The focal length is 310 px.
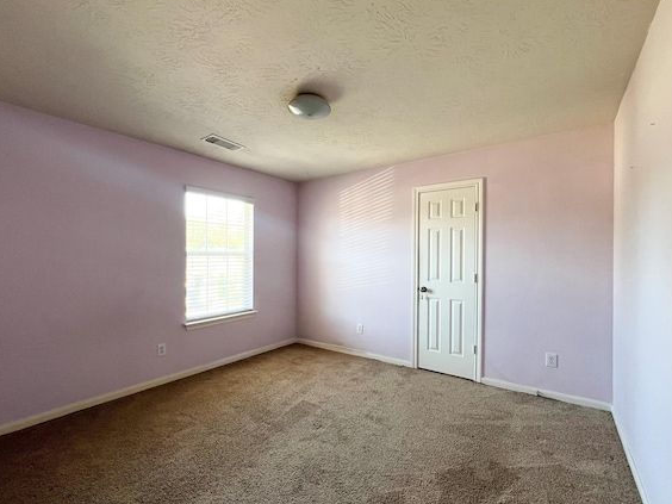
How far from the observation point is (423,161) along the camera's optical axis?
3.61 metres

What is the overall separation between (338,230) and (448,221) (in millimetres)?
1490

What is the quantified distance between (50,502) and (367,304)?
10.3 ft

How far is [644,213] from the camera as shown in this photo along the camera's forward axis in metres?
1.67

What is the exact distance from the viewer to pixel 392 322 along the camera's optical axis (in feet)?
12.5

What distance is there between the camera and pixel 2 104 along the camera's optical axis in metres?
2.31

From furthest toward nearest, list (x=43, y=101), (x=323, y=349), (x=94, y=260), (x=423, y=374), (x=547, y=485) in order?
(x=323, y=349) > (x=423, y=374) > (x=94, y=260) > (x=43, y=101) > (x=547, y=485)

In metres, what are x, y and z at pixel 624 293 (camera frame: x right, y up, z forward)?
(2.00, -0.29, 2.13)

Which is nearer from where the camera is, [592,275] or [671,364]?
[671,364]

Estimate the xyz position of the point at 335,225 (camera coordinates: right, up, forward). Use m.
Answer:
(0.00, 0.36, 4.33)

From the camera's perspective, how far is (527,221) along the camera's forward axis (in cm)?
297

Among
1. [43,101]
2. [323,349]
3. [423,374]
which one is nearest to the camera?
[43,101]

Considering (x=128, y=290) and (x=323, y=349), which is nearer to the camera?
(x=128, y=290)

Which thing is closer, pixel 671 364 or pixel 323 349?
pixel 671 364

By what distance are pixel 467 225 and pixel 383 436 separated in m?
2.20

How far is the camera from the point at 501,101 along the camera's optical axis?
7.37ft

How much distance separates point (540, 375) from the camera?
9.39 ft

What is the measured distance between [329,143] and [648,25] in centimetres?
224

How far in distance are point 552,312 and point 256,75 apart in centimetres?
311

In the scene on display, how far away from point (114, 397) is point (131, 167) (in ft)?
7.04

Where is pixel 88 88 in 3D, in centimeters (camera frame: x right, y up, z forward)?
(-165, 109, 211)

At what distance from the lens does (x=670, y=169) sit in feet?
4.31

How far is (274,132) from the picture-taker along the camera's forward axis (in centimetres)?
285
